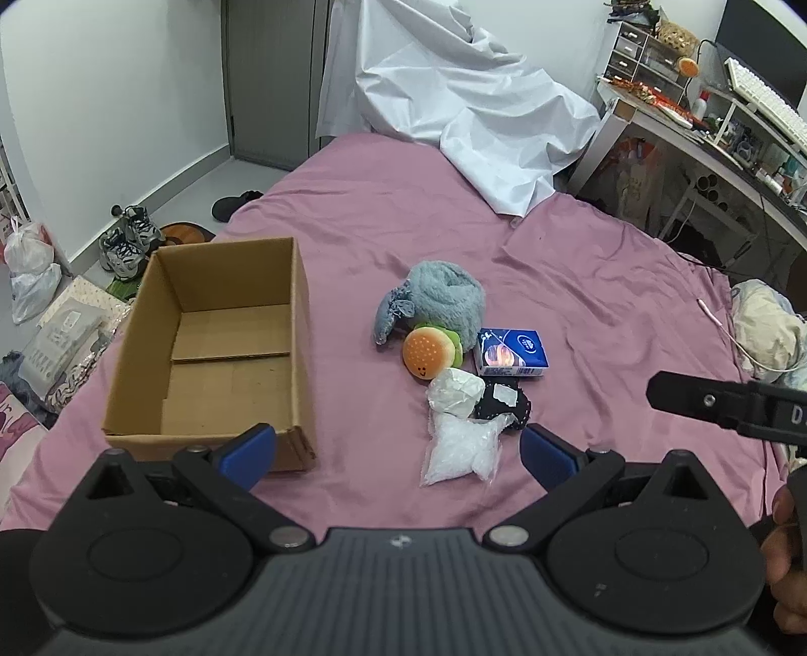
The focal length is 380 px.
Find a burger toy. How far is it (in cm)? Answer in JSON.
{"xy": [431, 351], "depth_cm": 33.8}
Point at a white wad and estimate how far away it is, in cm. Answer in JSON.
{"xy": [457, 391], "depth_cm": 30.9}
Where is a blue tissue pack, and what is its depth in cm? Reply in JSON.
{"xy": [512, 353], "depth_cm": 35.7}
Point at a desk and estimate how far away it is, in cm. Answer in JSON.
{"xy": [691, 145], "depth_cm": 47.1}
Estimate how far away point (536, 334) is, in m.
0.381
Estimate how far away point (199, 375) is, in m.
0.333
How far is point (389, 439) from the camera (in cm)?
32.2
